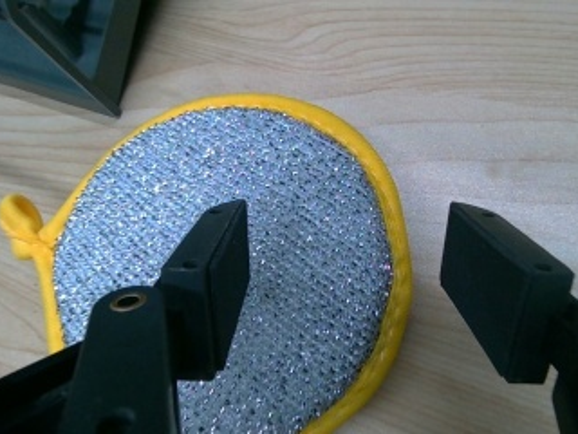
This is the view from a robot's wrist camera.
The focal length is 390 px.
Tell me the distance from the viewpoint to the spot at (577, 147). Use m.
0.127 metres.

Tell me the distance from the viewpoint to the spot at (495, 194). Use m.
0.130 metres.

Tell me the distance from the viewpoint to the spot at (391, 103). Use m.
0.149 metres.

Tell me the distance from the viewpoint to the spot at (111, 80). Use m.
0.172 metres.

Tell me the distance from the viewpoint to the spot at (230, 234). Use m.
0.081 metres.

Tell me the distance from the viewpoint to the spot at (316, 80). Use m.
0.161 metres.

